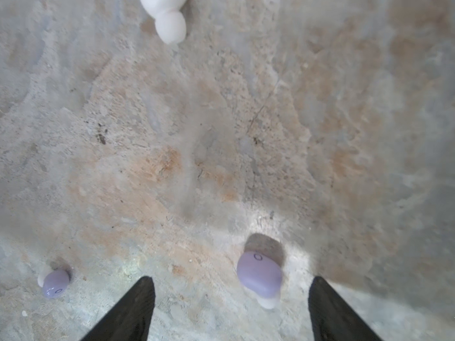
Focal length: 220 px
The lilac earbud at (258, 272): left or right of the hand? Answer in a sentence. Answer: In this image, the lilac earbud at (258, 272) sits on the gripper's right.
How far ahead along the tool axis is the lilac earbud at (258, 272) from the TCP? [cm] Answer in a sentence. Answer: The forward distance from the fingertips along the approach axis to the lilac earbud at (258, 272) is 1 cm.
